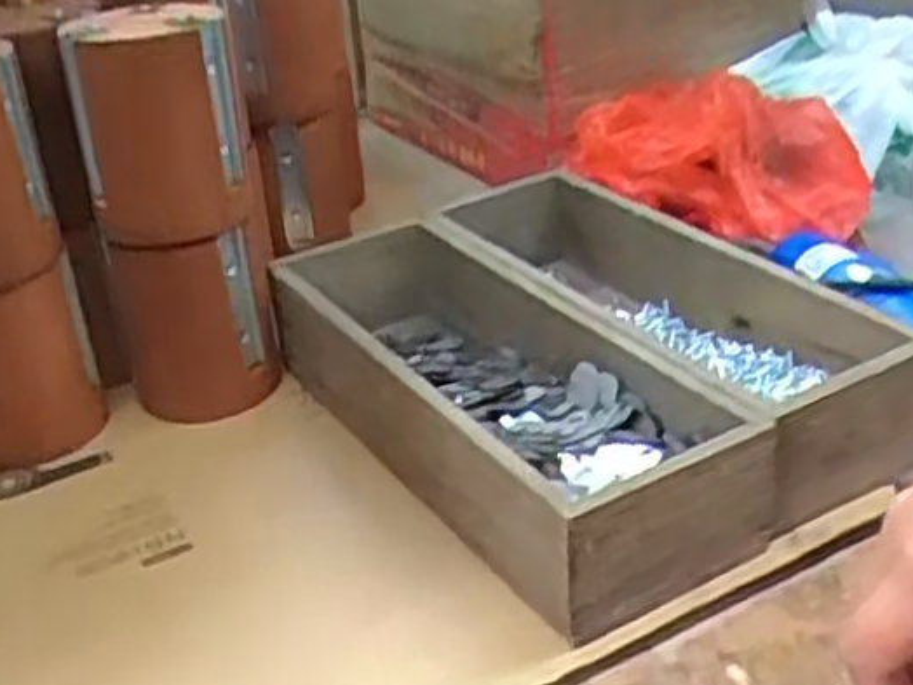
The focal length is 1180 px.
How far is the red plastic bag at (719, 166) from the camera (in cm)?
78.3
